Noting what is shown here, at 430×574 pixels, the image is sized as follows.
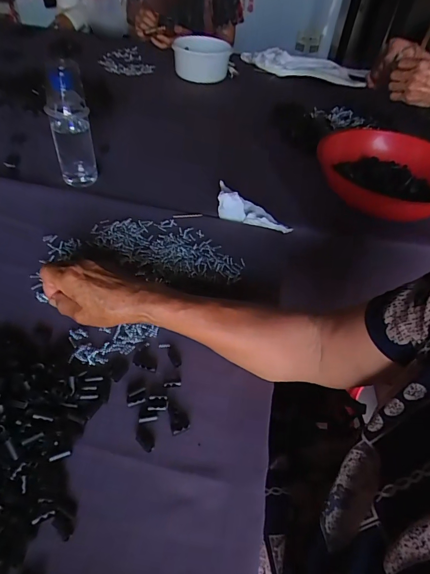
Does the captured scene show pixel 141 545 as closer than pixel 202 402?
Yes

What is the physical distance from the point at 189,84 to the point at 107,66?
0.855 ft

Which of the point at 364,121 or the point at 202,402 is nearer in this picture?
the point at 202,402

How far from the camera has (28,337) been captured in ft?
1.31

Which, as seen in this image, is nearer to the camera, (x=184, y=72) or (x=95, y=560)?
(x=95, y=560)

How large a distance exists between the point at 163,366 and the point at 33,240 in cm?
27.5

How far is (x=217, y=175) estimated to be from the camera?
87.7cm

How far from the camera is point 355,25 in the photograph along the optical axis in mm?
1865

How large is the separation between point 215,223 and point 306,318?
0.894ft

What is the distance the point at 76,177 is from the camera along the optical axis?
643 millimetres

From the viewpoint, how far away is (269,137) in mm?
817

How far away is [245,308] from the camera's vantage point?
0.40 m

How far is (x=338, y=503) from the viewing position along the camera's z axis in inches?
12.87

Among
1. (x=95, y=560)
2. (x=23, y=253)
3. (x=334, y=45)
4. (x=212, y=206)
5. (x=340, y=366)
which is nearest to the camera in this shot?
(x=95, y=560)

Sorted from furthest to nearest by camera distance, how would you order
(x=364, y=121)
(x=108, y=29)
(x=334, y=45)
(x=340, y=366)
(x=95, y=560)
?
(x=334, y=45), (x=108, y=29), (x=364, y=121), (x=340, y=366), (x=95, y=560)

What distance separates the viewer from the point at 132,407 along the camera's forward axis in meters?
0.36

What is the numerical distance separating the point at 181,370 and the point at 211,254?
195 mm

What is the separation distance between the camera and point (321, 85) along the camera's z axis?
1025 mm

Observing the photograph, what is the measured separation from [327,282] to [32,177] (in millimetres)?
538

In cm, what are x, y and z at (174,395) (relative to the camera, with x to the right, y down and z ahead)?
(-4.1, 11.0, 37.4)

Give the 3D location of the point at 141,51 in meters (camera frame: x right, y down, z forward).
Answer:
(-0.226, -0.723, 1.131)

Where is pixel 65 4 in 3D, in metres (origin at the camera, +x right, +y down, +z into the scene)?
(-0.637, -1.204, 1.570)

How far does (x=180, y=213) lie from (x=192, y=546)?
0.44 m
